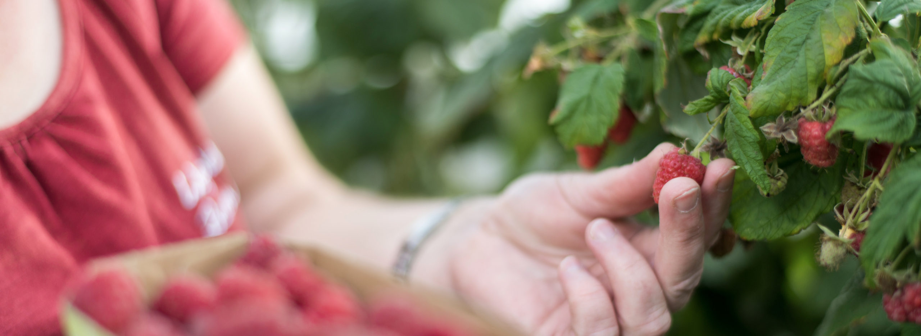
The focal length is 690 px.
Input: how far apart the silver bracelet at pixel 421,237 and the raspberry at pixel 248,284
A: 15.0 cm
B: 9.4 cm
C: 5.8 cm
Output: B
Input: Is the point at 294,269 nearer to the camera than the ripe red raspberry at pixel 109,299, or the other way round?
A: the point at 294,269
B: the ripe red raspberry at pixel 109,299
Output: B
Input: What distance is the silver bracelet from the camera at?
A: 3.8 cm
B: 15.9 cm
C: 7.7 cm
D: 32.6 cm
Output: D
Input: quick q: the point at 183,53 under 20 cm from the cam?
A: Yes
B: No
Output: B
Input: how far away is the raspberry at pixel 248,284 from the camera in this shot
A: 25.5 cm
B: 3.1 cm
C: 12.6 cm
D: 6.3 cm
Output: A
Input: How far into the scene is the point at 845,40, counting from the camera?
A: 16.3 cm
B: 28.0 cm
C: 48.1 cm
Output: A
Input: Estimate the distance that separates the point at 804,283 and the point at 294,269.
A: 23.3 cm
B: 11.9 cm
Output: A
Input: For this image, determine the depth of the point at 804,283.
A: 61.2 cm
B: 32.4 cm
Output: B
